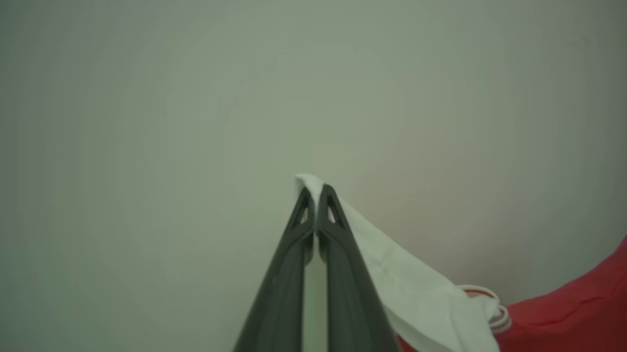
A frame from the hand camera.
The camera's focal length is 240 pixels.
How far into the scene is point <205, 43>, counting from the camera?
~25.2 centimetres
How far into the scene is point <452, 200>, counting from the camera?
~32.6 centimetres
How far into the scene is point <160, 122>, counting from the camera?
~24.4 centimetres
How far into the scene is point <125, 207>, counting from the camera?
~23.8 centimetres
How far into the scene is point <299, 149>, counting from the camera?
~27.6 centimetres
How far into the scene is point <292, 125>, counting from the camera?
~27.4 centimetres
